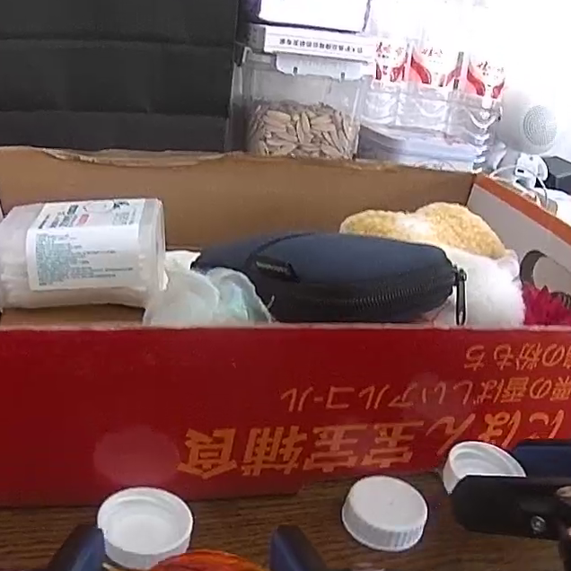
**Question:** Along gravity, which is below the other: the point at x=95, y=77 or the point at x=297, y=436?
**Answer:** The point at x=297, y=436.

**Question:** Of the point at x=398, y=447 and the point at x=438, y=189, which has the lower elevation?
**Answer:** The point at x=398, y=447.

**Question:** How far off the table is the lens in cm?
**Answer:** Approximately 15.9 centimetres.

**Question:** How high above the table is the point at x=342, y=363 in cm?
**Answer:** Approximately 5.9 centimetres.

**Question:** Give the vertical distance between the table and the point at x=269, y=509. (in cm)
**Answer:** Approximately 0.0 centimetres.

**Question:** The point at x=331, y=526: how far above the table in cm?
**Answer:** Approximately 0.0 centimetres.

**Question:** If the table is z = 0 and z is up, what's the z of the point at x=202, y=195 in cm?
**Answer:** Approximately 4.3 centimetres.

